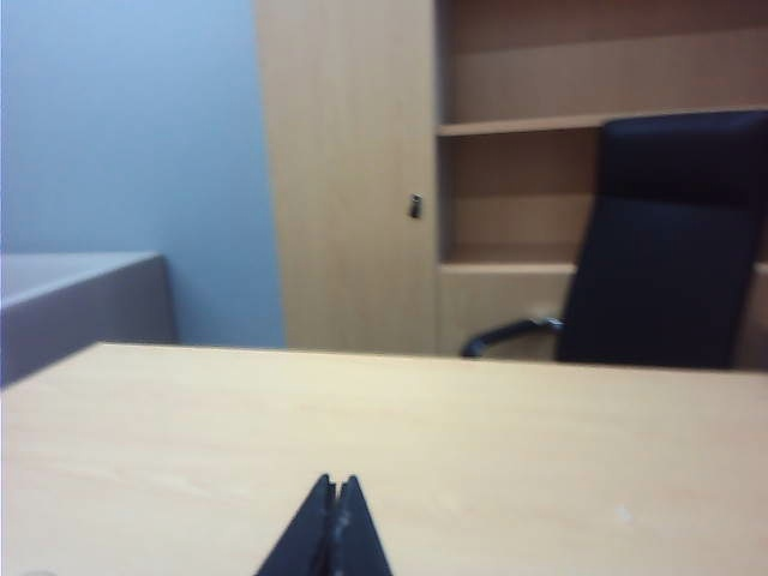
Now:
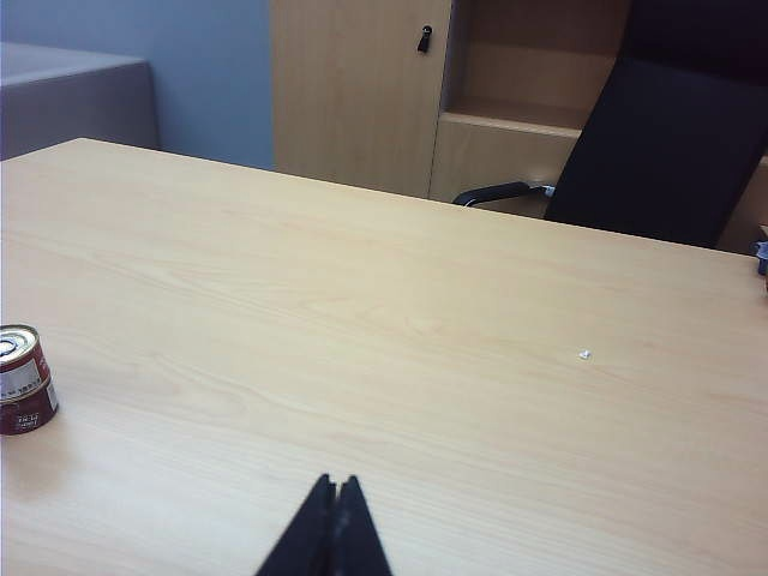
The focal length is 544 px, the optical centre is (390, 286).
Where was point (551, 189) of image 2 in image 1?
[557, 323]
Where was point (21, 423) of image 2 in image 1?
out of view
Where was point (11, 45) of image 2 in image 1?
[34, 256]
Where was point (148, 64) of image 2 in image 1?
[162, 257]
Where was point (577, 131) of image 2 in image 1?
[571, 265]
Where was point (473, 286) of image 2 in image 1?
[498, 451]
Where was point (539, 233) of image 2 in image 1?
[554, 379]
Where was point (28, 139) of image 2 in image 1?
[49, 344]
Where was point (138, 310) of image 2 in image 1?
[158, 531]
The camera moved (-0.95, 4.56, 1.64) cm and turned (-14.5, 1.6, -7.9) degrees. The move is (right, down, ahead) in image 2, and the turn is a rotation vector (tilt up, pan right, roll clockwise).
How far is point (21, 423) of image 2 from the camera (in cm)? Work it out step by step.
Same point in image 1: out of view, so can't triangulate
Estimated depth ≈ 44.2 cm
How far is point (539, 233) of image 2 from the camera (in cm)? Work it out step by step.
Same point in image 1: (554, 379)
Lens distortion: small
With the camera's turn undone = (554, 379) rotated by (14.5, -1.6, 7.9) degrees = (531, 261)
Shift in y = 261 − 233 = 28 px
Pixels from centre = 261 − 286 = -25 px
Depth = (focal length × move down − pixels from centre × move ahead) / shift = (544 × 4.56 − (-25) × 1.64) / 28 = (2480.64 − (-41)) / 28 = 2521.64 / 28 = 90.1 cm
